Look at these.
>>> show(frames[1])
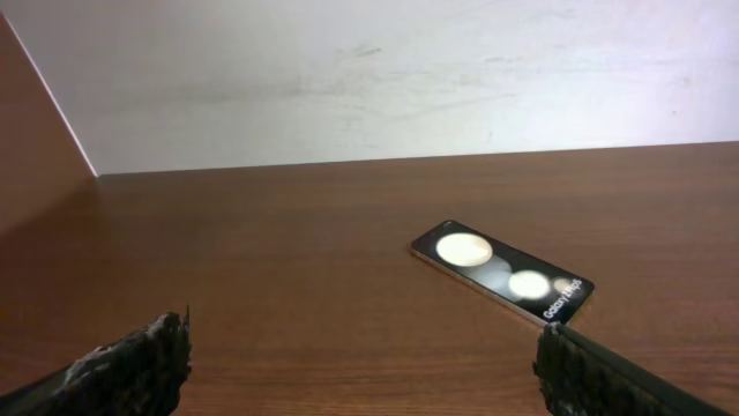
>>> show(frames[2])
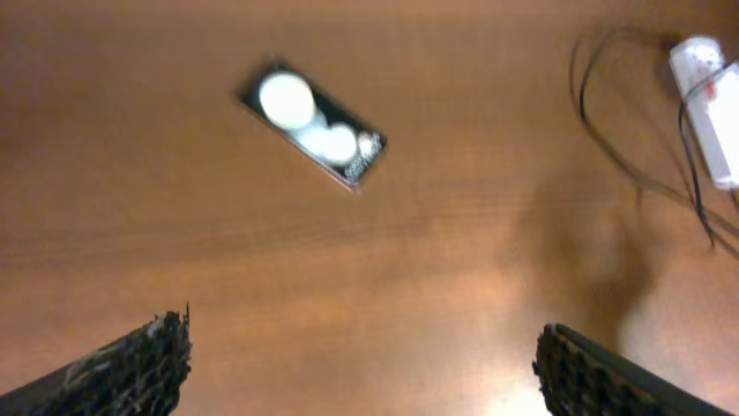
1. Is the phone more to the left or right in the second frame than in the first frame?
Left.
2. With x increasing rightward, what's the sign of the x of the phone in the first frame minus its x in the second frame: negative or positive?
Positive.
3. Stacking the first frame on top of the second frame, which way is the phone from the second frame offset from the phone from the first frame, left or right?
Left.
